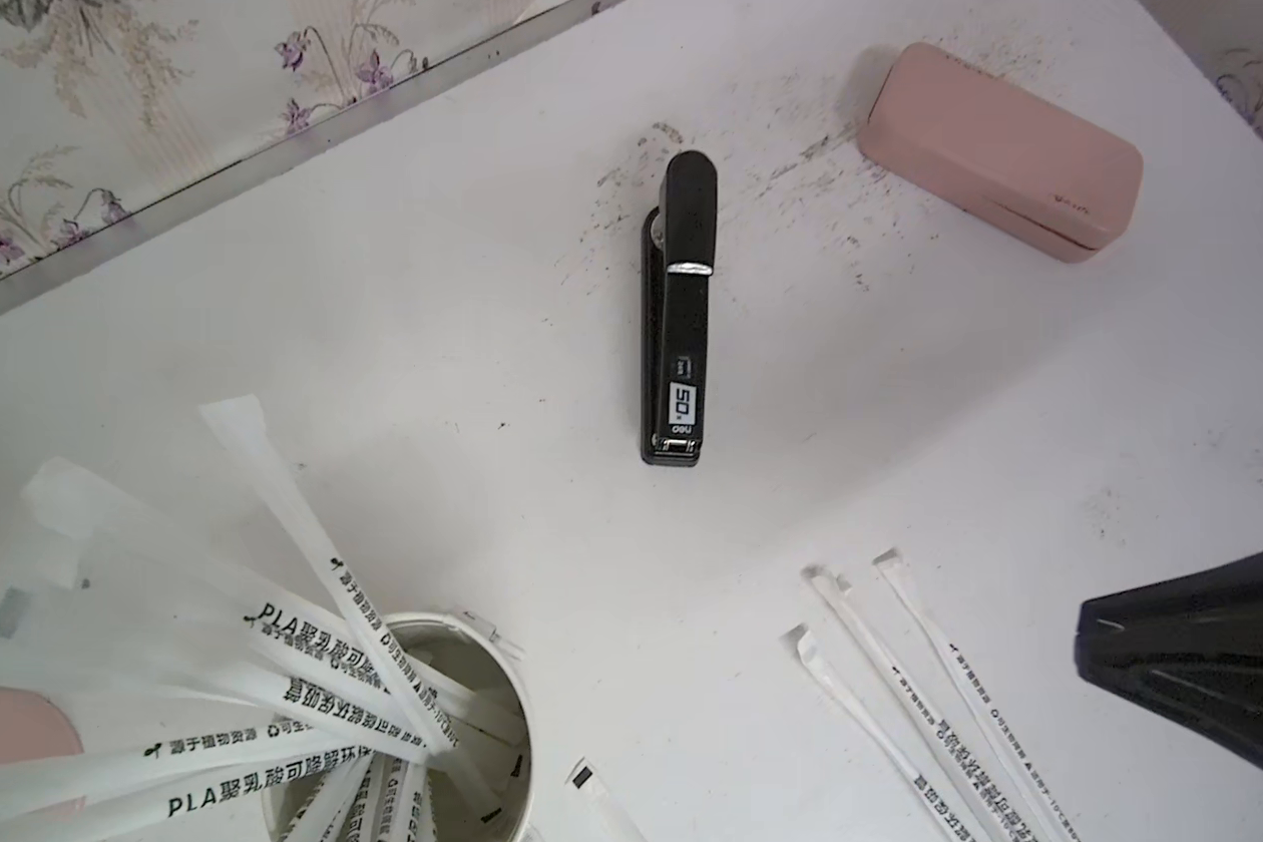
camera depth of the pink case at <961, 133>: 40.7 centimeters
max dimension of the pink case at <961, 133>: 16.3 centimeters
